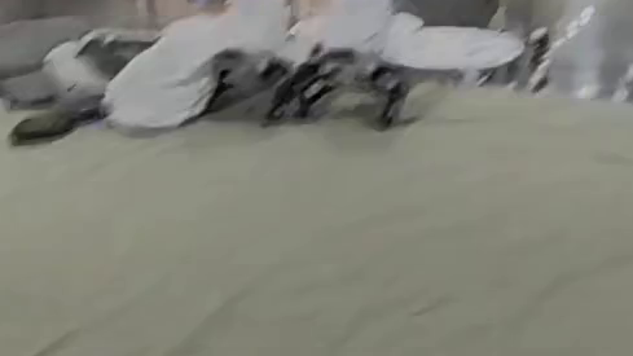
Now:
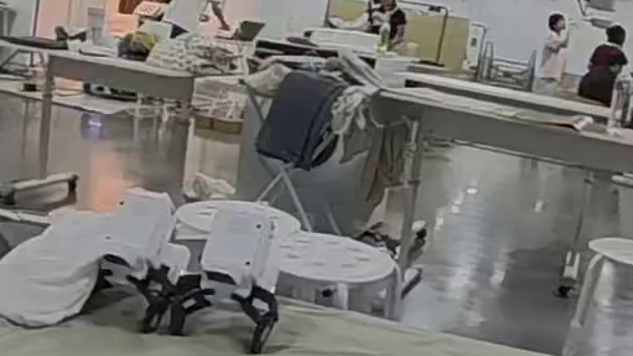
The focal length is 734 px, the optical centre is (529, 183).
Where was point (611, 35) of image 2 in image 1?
out of view
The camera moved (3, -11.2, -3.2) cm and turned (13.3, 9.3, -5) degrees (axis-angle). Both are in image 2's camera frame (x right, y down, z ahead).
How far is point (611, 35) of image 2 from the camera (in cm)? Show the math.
Match in image 1: out of view, so can't triangulate
Depth by eye ≈ 724.9 cm
